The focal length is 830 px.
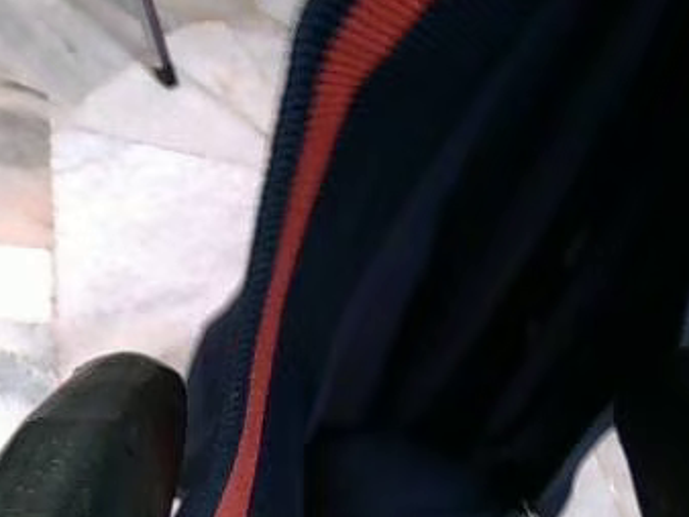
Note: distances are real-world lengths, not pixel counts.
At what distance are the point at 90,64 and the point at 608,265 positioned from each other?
4.152 ft

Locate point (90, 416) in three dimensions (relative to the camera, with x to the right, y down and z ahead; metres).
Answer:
(-0.023, 0.015, 0.075)

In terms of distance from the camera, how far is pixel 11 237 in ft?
3.330

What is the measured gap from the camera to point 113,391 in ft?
0.264

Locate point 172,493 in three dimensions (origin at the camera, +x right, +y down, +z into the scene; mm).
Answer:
(-18, 25, 84)

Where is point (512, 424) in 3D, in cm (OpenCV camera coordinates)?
(2.5, 2.4, 11.9)

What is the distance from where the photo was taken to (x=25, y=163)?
110.1 centimetres

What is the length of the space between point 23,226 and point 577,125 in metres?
1.026

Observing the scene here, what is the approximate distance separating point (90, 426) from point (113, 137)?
3.790 feet

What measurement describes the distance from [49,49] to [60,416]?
1299mm

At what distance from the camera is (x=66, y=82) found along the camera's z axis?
4.018 feet

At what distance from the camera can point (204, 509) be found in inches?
3.58

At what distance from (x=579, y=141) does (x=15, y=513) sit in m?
0.072

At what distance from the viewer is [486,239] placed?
10.6 centimetres

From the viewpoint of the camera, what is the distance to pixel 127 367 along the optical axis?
0.281 feet

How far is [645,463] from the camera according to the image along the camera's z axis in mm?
92

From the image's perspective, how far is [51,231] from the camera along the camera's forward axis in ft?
3.401
